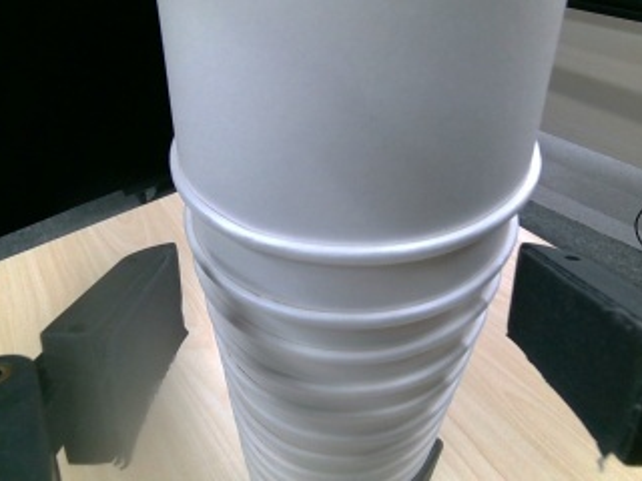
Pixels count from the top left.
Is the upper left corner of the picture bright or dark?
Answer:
Very dark, almost black
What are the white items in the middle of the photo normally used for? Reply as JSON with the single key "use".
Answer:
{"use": "holding drinks"}
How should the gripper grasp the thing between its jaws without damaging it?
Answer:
Squeeze gently so it isn't crushed
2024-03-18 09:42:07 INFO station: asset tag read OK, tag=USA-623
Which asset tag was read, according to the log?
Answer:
USA-623
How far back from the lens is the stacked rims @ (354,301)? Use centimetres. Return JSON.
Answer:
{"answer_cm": 7.0}
